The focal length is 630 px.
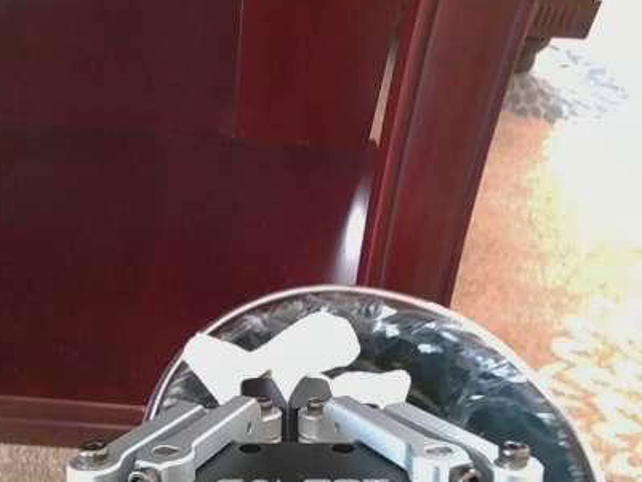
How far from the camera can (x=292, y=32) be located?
75.2 centimetres

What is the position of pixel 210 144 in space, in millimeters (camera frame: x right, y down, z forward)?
(-146, -127, 818)

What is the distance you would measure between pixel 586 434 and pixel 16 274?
609 mm

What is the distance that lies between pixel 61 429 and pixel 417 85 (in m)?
0.42

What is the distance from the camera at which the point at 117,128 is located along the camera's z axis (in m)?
0.82

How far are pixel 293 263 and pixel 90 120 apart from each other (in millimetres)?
357

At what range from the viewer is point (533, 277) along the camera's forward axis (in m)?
0.84

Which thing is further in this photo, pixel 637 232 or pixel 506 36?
pixel 637 232

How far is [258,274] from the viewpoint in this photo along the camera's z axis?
0.66m

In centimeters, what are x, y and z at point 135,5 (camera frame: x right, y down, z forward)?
(-22.0, -27.9, 72.3)

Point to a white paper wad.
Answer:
(280, 357)

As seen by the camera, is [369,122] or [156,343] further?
[369,122]

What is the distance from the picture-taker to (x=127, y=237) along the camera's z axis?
67.5cm

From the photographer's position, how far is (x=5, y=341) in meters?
0.55

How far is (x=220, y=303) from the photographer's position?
0.62 m

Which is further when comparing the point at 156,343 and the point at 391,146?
the point at 156,343

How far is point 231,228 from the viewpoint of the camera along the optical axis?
70.8 centimetres

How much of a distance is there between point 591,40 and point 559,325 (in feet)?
3.03
